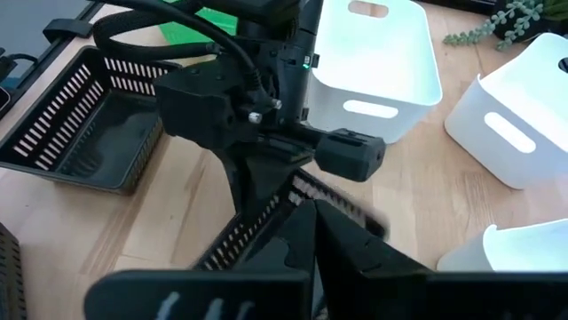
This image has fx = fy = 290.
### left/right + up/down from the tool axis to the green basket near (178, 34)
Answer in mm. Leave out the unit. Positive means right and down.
[-149, -80]

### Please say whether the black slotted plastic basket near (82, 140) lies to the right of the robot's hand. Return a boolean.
false

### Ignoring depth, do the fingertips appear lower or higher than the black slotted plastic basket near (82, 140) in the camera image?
lower

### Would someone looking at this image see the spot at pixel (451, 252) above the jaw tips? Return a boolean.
false

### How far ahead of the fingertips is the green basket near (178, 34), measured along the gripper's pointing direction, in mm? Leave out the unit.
309

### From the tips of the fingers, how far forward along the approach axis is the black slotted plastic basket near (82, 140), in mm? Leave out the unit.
193

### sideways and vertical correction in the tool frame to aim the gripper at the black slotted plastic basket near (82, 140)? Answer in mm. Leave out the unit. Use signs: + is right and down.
[-226, 30]

